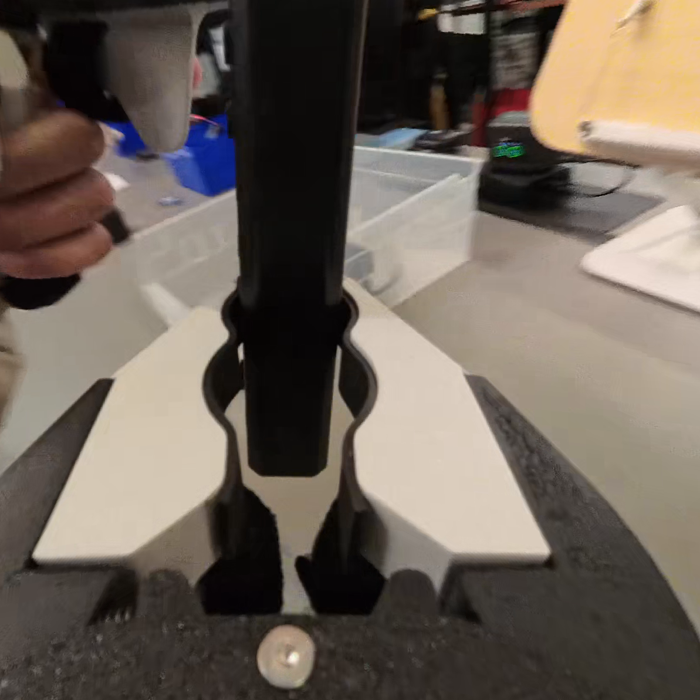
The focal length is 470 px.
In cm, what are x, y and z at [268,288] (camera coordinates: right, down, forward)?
(-1.9, -1.4, 10.5)

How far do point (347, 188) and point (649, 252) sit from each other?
1.485 ft

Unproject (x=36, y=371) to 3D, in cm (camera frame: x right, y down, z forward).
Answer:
(-34.7, 2.1, 48.2)

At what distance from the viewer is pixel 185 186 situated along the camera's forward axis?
3.219ft

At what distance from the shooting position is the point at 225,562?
263mm

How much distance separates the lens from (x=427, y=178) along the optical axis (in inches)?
19.60

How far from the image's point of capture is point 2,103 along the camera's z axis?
0.488 feet

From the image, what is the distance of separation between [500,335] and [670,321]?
0.387 ft

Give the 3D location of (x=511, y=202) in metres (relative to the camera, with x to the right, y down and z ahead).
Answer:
(0.190, -0.183, 0.596)

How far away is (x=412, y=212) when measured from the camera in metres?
0.41

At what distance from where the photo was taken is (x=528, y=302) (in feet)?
1.43

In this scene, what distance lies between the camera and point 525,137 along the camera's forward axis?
0.56 m

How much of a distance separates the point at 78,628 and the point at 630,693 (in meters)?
0.06

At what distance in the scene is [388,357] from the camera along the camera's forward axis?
0.10m

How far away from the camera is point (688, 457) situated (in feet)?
0.97
